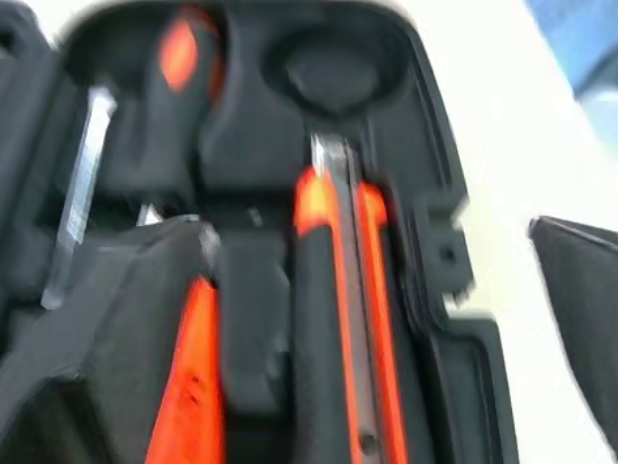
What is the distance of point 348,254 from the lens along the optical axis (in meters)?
0.145

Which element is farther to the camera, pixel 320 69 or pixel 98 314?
pixel 320 69

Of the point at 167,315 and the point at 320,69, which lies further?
the point at 320,69

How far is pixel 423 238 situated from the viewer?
0.487ft

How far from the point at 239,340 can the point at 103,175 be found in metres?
0.077

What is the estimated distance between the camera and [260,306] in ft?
0.469

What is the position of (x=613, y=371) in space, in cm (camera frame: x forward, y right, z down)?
(7.5, 4.5, 2.1)

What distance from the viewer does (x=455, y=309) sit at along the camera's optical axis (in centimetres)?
16.3

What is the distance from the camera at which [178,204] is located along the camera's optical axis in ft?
0.546

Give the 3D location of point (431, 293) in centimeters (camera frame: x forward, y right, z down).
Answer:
(14.0, 3.3, 1.7)

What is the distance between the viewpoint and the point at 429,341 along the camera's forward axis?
0.446ft

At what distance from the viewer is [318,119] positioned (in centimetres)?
18.6

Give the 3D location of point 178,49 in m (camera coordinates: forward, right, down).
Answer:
(0.196, -0.051, -0.071)

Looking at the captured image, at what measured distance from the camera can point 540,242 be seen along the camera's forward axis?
0.331ft

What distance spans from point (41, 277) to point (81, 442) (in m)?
0.100

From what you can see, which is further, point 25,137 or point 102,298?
point 25,137

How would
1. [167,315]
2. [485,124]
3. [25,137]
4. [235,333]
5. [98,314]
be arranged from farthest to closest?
[485,124], [25,137], [235,333], [167,315], [98,314]

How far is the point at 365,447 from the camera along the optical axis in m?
0.119

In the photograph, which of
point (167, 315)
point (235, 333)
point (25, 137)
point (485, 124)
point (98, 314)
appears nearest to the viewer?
point (98, 314)

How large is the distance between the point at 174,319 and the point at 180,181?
0.083 meters

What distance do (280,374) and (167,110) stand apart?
0.101 metres

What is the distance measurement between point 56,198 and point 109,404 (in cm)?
12.3

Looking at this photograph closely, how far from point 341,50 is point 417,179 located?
0.077 metres
